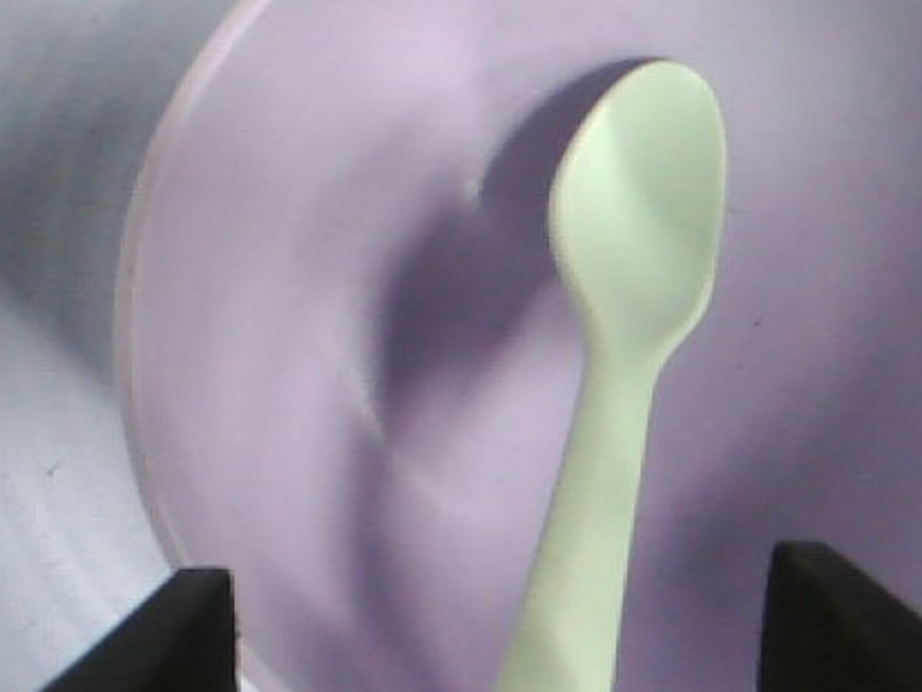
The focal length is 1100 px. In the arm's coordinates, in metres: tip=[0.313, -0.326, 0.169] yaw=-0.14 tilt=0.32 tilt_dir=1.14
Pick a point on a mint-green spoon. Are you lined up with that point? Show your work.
Mint-green spoon: at (637, 197)
Spot straight below the gripper: (451, 497)
Gap right in the image ≈ 0.029 m
Gap up in the image ≈ 0.053 m
Image right, in the arm's axes = (cos(yaw), sin(yaw)) = (cos(-0.14), sin(-0.14)) = (0.990, -0.140)
Image up, in the arm's axes = (-sin(yaw), cos(yaw)) = (0.140, 0.990)
Move = gap right * image right + gap up * image up = 0.029 * (0.990, -0.140) + 0.053 * (0.140, 0.990) = (0.036, 0.048) m
Goal = tip + move = (0.313, -0.326) + (0.036, 0.048) = (0.349, -0.278) m
Distance to move = sqrt(0.036^2 + 0.048^2) = 0.060 m
Lined up (within 0.02 m)? 0.060 >= 0.02, so no
